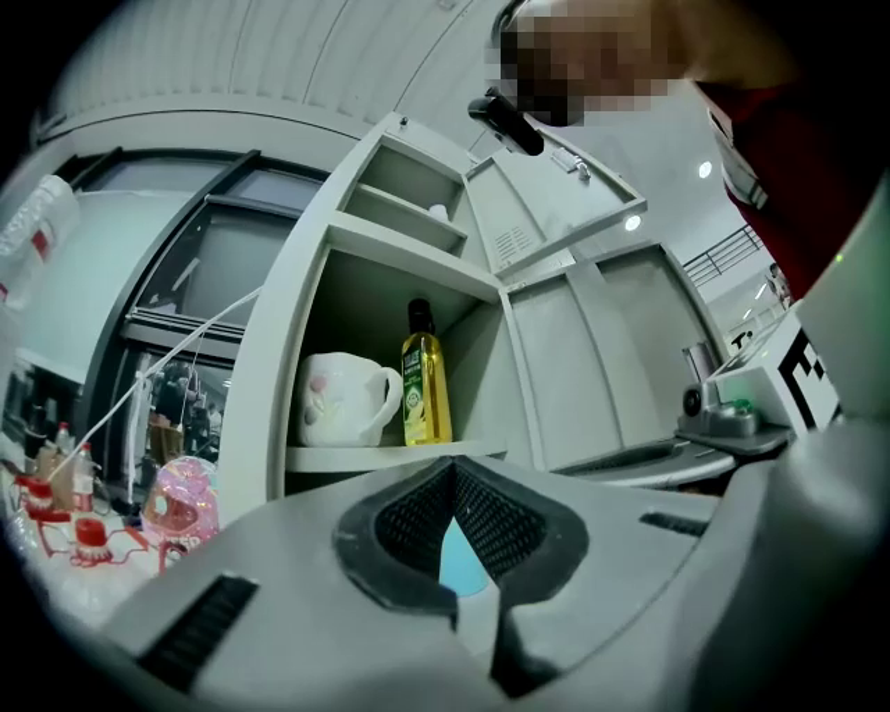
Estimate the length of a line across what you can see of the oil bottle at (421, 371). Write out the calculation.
Physical span ≈ 5.4 cm
Edges: (403, 373), (444, 369)
Span in pixels = sqrt((444 - 403)^2 + (373 - 369)^2) = 41 px
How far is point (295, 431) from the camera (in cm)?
16.8
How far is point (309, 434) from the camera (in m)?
0.16
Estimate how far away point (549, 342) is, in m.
0.26
